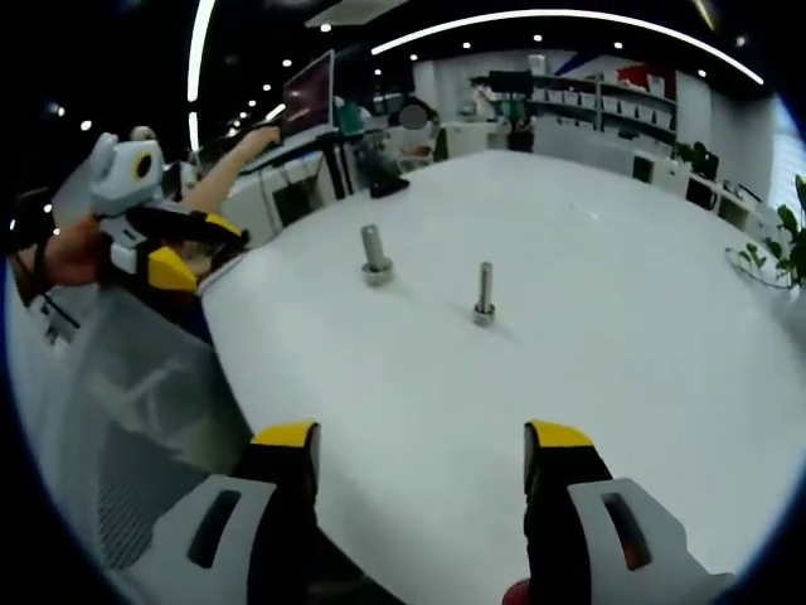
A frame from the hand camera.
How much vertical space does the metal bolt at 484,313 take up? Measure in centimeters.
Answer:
5.9 cm
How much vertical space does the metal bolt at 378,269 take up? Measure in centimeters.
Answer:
6.6 cm
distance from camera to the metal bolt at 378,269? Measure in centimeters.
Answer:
30.2 cm
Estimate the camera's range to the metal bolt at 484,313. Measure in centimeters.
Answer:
23.2 cm
